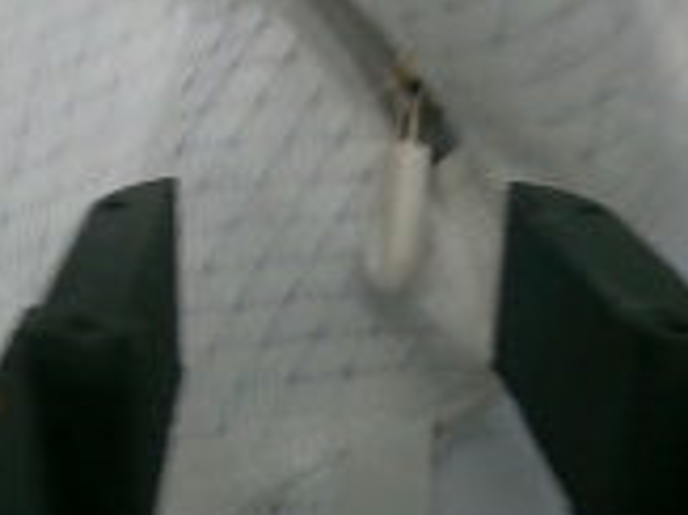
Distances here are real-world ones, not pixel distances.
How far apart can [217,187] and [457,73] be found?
0.033m

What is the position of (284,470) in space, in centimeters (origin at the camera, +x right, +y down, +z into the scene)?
(-0.8, 2.9, 12.7)

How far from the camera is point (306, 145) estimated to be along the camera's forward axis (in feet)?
0.384

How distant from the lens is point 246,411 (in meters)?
0.121

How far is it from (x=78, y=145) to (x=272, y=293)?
0.037 metres

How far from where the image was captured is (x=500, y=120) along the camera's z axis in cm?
11.2

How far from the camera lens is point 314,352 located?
12.7 centimetres

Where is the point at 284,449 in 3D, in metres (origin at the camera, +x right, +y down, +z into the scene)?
(-0.008, 0.026, 0.126)

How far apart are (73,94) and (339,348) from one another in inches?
2.15

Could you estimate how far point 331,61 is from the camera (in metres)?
0.119

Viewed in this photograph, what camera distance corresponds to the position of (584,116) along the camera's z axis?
10.9cm

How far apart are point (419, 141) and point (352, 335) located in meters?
0.028

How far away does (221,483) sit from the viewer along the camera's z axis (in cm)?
12.3

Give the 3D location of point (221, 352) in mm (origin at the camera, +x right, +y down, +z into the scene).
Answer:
(-16, 12, 117)

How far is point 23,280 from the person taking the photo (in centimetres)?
12.2

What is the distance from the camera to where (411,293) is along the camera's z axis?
116mm

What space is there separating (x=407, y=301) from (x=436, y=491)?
0.034 metres
